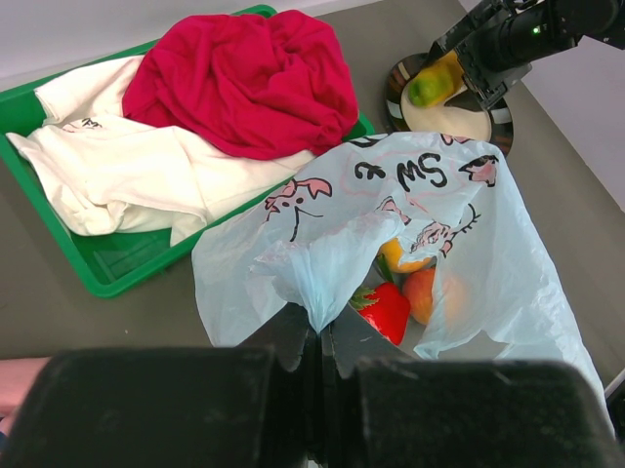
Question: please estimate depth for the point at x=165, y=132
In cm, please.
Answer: roughly 43.0 cm

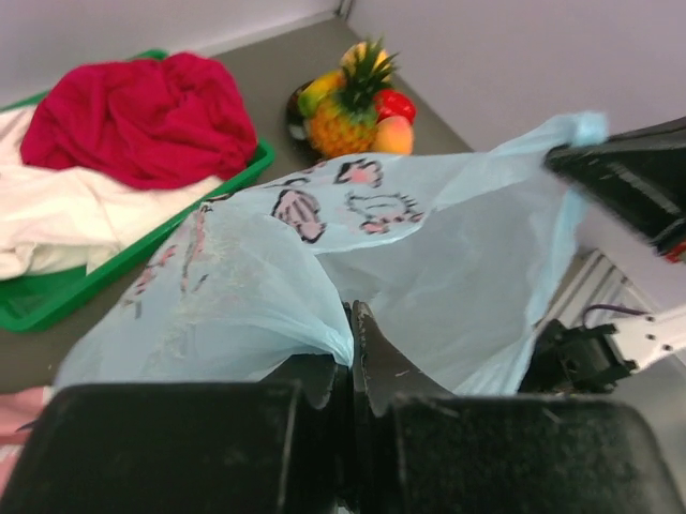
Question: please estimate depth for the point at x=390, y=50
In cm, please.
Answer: roughly 87.2 cm

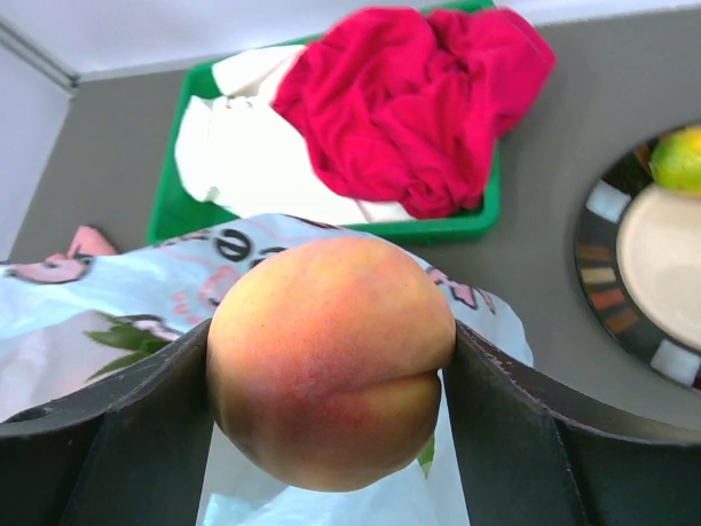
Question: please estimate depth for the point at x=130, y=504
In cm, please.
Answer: roughly 7.8 cm

